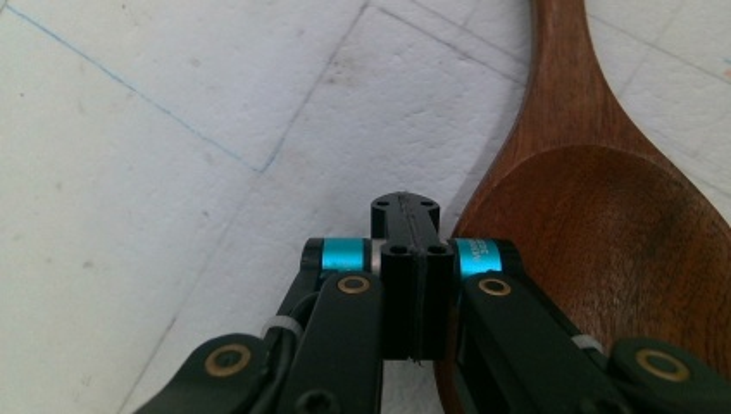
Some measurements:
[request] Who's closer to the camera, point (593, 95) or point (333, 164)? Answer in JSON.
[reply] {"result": "point (593, 95)"}
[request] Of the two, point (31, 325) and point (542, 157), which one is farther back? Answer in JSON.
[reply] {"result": "point (31, 325)"}
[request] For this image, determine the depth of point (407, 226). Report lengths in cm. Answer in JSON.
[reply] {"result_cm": 8.2}
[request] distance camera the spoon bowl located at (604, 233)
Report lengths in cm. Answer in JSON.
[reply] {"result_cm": 8.1}
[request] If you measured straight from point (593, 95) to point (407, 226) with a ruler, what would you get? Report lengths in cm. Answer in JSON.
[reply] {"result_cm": 5.1}
